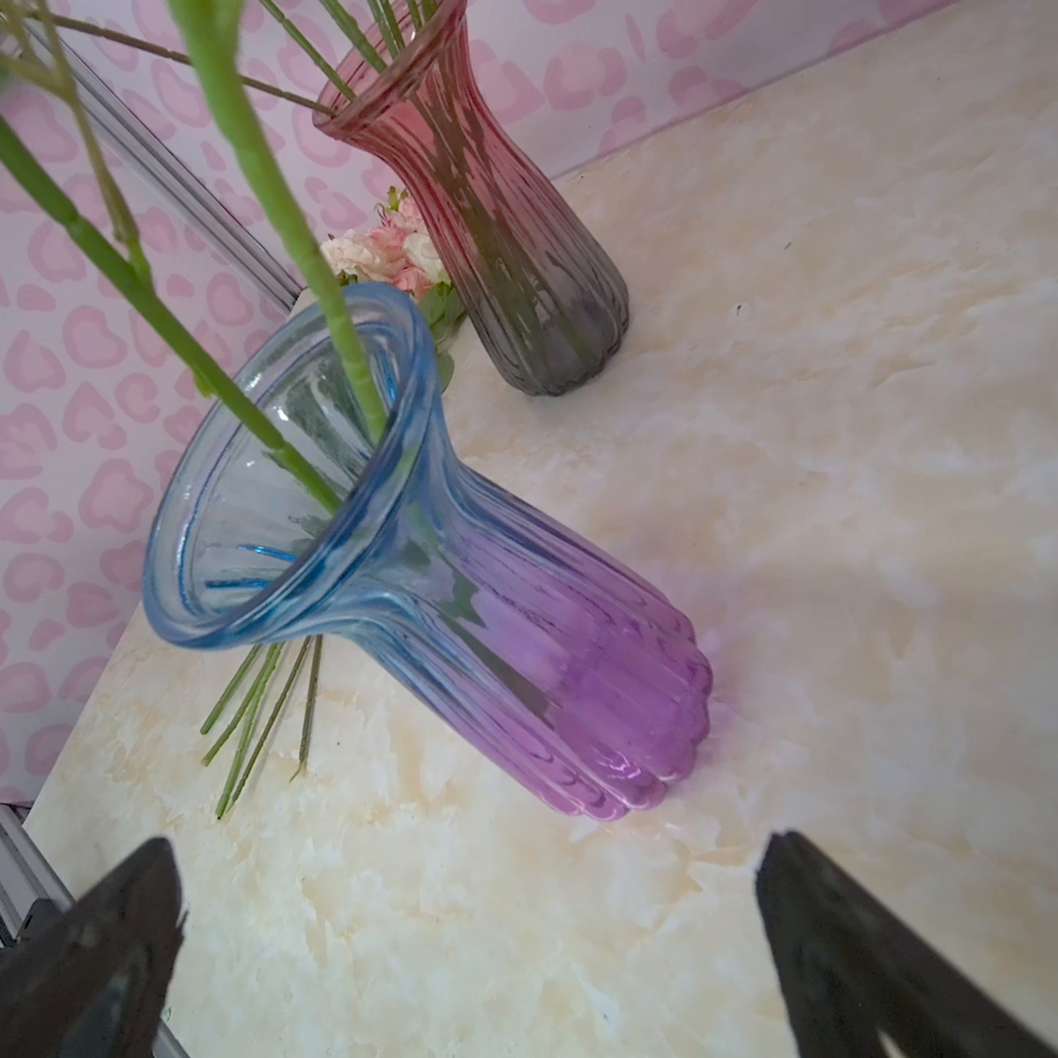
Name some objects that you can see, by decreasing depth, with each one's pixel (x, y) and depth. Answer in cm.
1. red gray glass vase: [547, 303], 37.4 cm
2. blue purple glass vase: [569, 671], 20.0 cm
3. green flower stem: [231, 109], 7.0 cm

